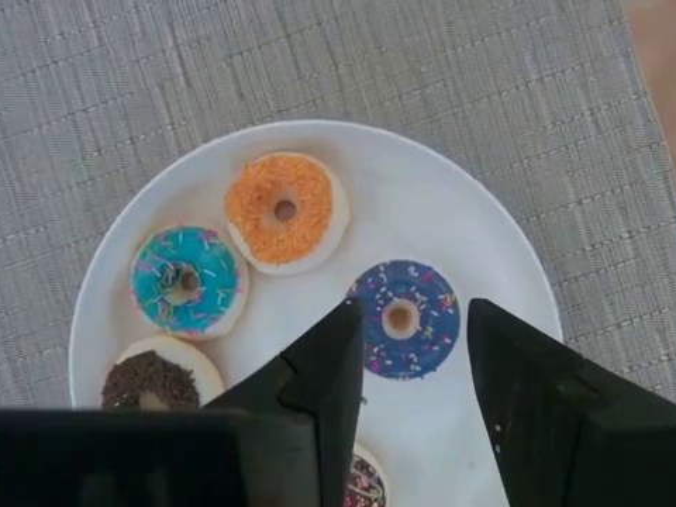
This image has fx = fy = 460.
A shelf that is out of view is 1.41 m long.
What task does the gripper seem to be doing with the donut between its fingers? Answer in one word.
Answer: Grasping
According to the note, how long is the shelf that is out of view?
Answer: 1.41 m
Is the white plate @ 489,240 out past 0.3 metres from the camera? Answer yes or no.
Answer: No.
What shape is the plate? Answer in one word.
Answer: Round
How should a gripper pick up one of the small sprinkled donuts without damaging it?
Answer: Gently, by its sides
